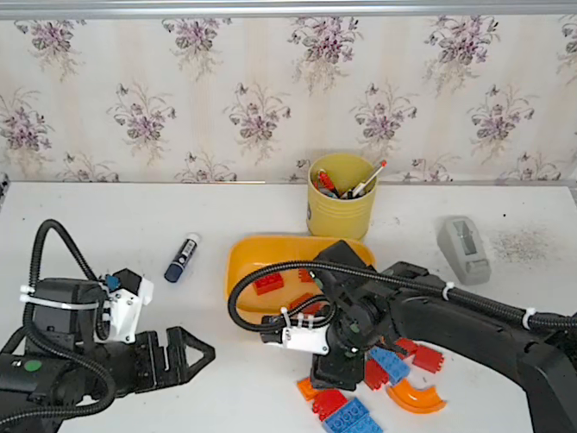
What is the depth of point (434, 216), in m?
1.195
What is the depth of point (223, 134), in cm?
118.8
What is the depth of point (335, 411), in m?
0.906
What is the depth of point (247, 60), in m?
1.094
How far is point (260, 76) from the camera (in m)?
1.111
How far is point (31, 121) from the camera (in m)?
1.159
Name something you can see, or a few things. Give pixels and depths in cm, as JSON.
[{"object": "yellow pen cup", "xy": [342, 187], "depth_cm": 110.1}, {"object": "blue glue stick", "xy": [182, 255], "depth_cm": 109.9}, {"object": "grey stapler", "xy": [458, 235], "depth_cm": 111.7}]
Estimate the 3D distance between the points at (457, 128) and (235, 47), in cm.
44.9
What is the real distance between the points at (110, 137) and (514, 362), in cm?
87.5
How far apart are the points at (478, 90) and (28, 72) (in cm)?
79.6
